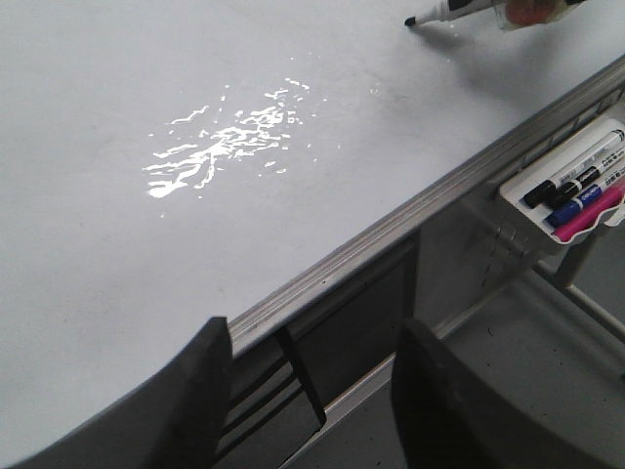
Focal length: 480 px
Along the approach vector, what's the offset from the TCP to the marker at column 545, row 190?
Answer: 37.0 cm
Should the hand be moved left or right to match up with the marker at column 545, row 190?
Answer: right
